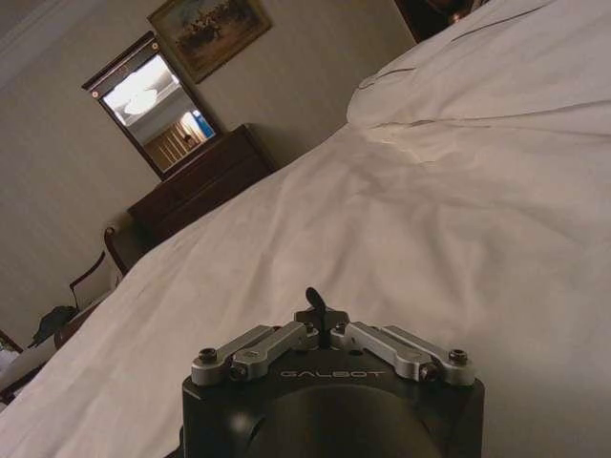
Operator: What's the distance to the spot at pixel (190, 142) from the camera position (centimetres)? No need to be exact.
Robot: It's 318 centimetres away.
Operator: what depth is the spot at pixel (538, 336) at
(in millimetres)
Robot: Somewhere near 187 millimetres.
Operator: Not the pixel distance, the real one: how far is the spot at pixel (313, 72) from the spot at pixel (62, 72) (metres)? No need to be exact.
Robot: About 2.03 metres apart.
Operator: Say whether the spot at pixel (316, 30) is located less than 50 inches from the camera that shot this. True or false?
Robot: false
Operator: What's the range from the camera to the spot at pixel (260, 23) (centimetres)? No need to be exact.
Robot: Roughly 295 centimetres.
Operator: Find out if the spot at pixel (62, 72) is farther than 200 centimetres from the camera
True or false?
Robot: true
